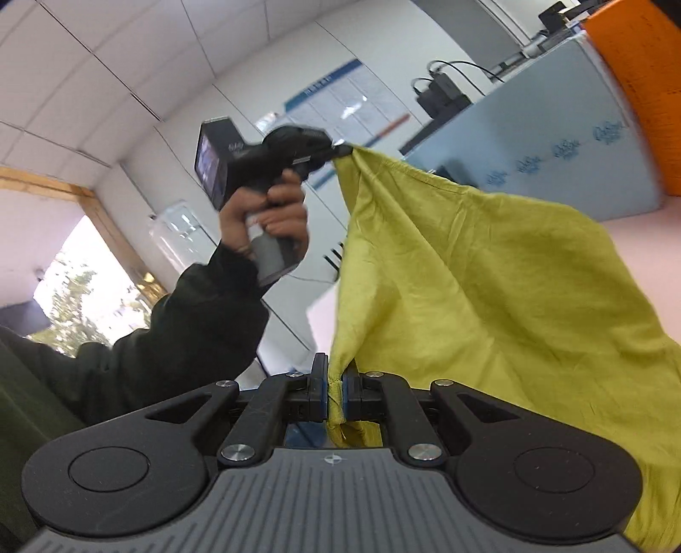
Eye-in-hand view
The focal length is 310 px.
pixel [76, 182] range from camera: 2.06m.
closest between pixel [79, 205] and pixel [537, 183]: Pixel [537, 183].
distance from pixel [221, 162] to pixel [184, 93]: 2.74m.
